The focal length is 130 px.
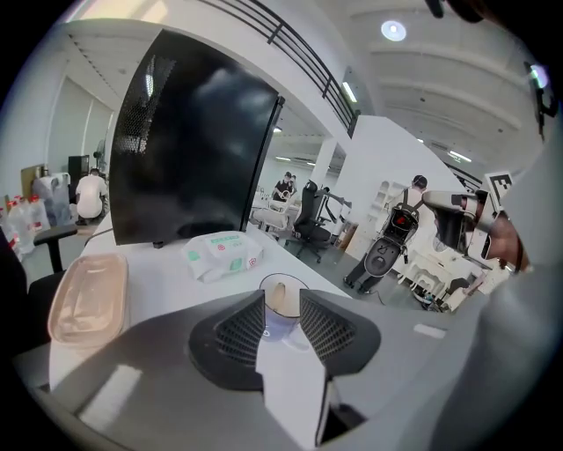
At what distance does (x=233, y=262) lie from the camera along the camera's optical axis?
0.908ft

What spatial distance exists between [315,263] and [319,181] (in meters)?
1.95

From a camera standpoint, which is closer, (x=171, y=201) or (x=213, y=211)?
(x=171, y=201)

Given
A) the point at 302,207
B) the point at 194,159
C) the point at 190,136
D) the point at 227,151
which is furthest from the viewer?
the point at 302,207

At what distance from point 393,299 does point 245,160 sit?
9.050 feet

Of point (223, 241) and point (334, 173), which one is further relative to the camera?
point (334, 173)

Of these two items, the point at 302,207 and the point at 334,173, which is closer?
the point at 302,207

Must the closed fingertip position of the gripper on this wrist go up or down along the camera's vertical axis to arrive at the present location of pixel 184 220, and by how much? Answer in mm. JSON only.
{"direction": "up", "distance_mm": 65}

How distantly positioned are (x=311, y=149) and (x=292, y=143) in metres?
0.79

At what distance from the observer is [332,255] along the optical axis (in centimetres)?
249.6

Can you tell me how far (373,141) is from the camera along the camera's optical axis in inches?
107.60

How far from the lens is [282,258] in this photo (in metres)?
0.43

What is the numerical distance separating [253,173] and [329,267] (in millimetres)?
2017

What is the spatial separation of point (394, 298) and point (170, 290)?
9.322 ft

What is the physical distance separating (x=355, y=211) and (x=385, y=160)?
1522 mm

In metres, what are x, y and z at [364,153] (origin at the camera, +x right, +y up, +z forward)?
(2.217, 1.895, 2.917)

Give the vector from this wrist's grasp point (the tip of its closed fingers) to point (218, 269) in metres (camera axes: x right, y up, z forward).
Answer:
(-0.136, -0.037, 0.142)

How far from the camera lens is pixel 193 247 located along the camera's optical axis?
259mm

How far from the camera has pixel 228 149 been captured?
286 millimetres

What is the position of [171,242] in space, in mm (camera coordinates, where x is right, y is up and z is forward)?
(-291, -46, 293)

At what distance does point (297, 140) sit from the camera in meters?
3.92

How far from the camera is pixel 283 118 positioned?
9.578 ft

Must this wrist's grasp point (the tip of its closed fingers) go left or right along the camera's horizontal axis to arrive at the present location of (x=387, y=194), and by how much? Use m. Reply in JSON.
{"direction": "right", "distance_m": 2.417}

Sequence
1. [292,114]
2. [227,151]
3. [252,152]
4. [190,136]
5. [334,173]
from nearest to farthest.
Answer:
[190,136] < [227,151] < [252,152] < [292,114] < [334,173]

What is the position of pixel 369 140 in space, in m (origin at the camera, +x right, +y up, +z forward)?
(2.363, 2.273, 2.808)

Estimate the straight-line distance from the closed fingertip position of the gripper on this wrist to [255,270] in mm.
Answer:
237

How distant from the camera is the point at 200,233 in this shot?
1.122 ft
